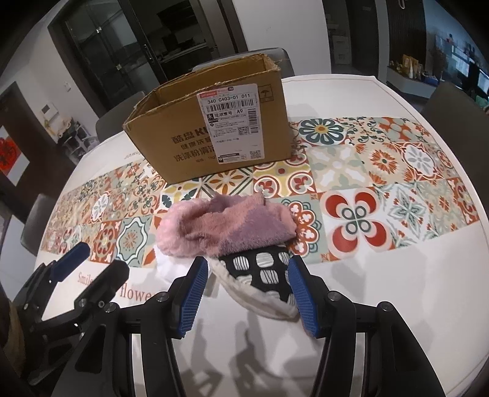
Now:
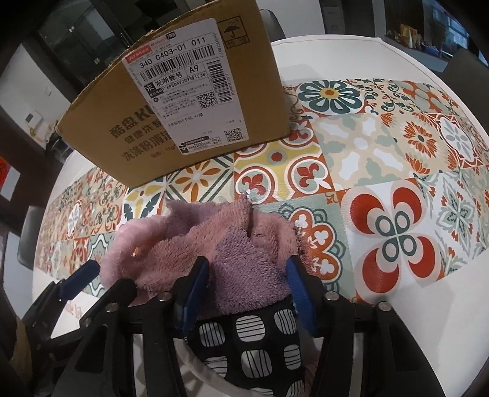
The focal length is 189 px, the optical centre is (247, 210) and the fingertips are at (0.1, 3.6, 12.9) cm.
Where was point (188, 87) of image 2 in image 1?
[233, 121]
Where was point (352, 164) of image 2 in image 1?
[329, 177]
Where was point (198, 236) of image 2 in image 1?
[230, 213]
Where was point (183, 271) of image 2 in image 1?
[221, 231]
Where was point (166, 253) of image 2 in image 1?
[209, 220]
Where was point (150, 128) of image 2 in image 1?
[202, 142]
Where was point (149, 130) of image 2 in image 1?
[201, 143]
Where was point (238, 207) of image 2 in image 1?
[258, 197]
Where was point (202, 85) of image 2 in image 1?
[242, 121]
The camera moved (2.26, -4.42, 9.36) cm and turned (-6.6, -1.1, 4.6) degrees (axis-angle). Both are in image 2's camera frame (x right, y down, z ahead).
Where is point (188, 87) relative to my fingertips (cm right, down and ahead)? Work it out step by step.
In image 1: (233, 121)
Lens distortion: too large to triangulate
Depth by eye ≈ 12.0 cm
Right of the camera ≈ -4.7 cm
Down from the camera ≈ -9.7 cm
From the fingertips = (right, down, depth) − fingertips = (-4.7, -9.7, 12.0) − (0.1, 3.6, 12.9) = (-4.8, -13.3, -0.9) cm
If I closed now, would that point be between the fingertips? no
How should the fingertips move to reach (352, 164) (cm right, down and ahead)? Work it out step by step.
In image 1: (329, 177)
Lens distortion: too large to triangulate
Depth by eye ≈ 15.2 cm
Right of the camera ≈ 9.8 cm
Down from the camera ≈ -4.3 cm
From the fingertips = (right, down, depth) − fingertips = (9.8, -4.3, 15.2) − (0.1, 3.6, 12.9) = (9.7, -7.9, 2.3) cm
If I closed now, would that point be between the fingertips? no
